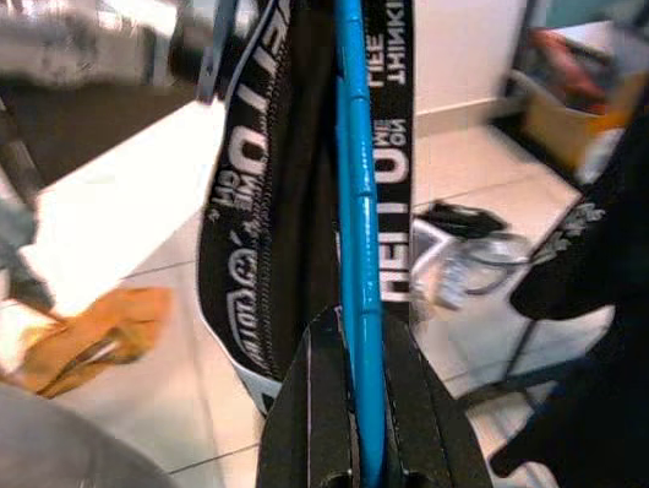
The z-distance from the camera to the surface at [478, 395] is 83.3cm.
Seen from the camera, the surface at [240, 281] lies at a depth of 18.0cm.
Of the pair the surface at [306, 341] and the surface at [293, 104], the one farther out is the surface at [293, 104].
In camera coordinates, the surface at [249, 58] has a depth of 16.5cm.
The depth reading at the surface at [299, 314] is 16.6cm.
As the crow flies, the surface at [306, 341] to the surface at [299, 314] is 8.2cm.
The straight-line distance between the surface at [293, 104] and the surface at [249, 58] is 2.7cm.
